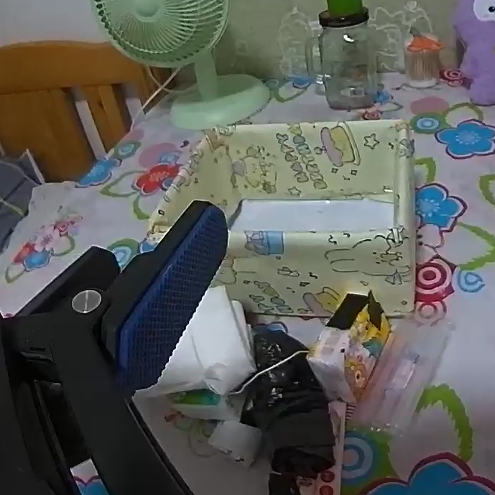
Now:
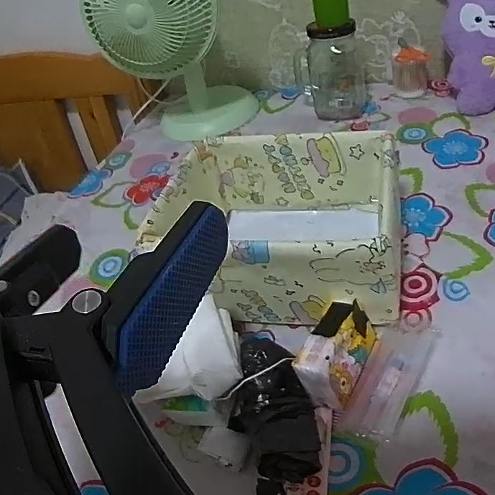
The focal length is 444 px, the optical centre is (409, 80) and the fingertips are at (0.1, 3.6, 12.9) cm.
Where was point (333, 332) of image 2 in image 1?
[349, 324]
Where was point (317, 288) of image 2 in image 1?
[331, 279]
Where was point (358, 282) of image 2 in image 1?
[373, 273]
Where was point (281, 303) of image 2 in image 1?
[295, 294]
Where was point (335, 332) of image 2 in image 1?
[351, 325]
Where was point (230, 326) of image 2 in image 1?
[243, 318]
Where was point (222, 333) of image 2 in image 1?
[235, 325]
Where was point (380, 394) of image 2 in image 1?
[395, 387]
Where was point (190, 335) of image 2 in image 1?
[199, 329]
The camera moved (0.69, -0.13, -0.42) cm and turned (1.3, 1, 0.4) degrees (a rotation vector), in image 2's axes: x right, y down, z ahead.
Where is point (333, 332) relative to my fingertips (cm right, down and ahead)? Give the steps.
Match in image 1: (349, 324)
Lens distortion: too large to triangulate
Depth by eye ≈ 25.3 cm
Right of the camera ≈ -5.0 cm
Down from the camera ≈ 16.4 cm
From the fingertips = (right, down, depth) - fingertips = (-5.0, 16.4, 25.3) - (0.1, 3.6, 12.9) = (-5.1, 12.8, 12.4) cm
Between the fingers? no
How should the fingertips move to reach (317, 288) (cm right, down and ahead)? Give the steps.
Match in image 1: (331, 279)
Lens distortion: too large to triangulate
Depth by eye ≈ 28.8 cm
Right of the camera ≈ -6.6 cm
Down from the camera ≈ 14.9 cm
From the fingertips = (right, down, depth) - fingertips = (-6.6, 14.9, 28.8) - (0.1, 3.6, 12.9) = (-6.7, 11.3, 15.9) cm
Between the fingers? no
